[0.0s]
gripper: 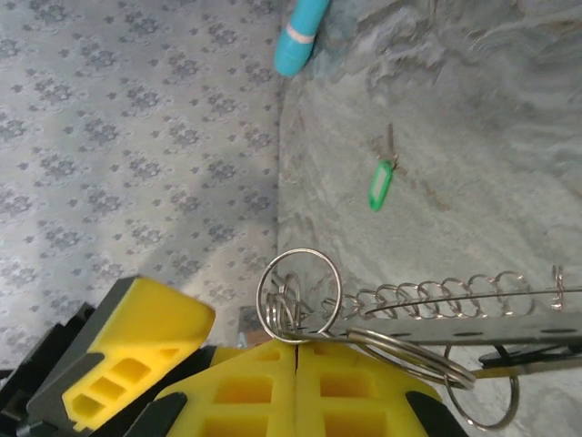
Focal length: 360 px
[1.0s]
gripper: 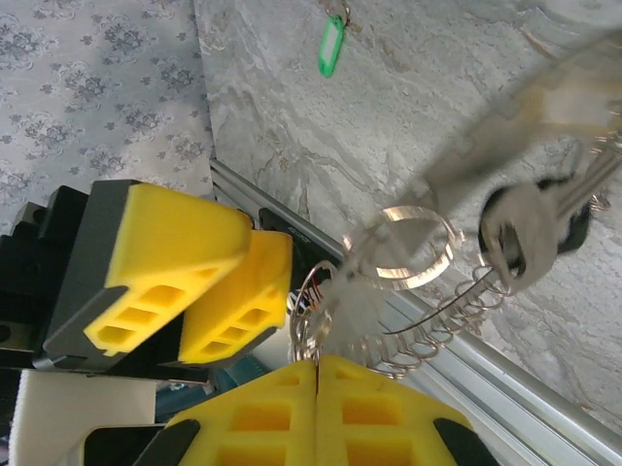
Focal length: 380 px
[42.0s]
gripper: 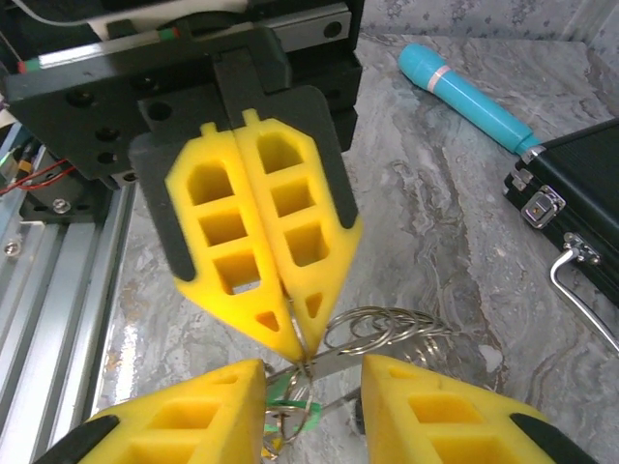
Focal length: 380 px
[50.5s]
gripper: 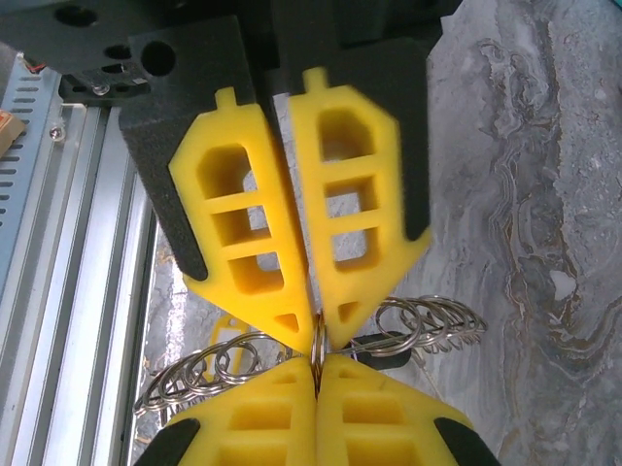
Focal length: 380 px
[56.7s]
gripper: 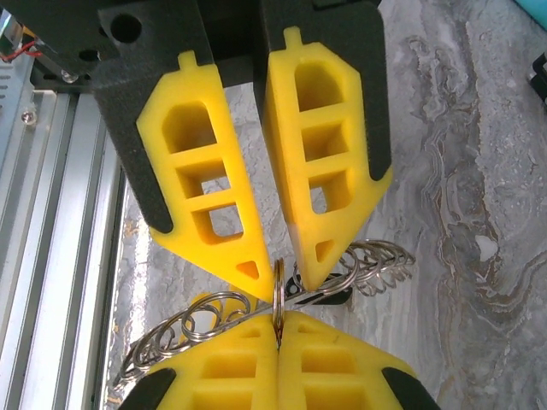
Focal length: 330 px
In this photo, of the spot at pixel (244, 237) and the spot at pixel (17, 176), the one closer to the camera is the spot at pixel (244, 237).
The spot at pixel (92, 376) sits 22.3 centimetres from the camera.
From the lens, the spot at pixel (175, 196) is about 7.7 centimetres away.
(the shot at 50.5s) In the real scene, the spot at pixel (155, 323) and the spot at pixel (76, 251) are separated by 8.0 centimetres, point to point.
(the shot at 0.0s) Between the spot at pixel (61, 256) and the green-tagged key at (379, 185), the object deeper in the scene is the spot at pixel (61, 256).
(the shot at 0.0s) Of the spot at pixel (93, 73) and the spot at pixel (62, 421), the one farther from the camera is the spot at pixel (93, 73).
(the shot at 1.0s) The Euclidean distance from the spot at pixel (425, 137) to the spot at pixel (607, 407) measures 18.3 centimetres.
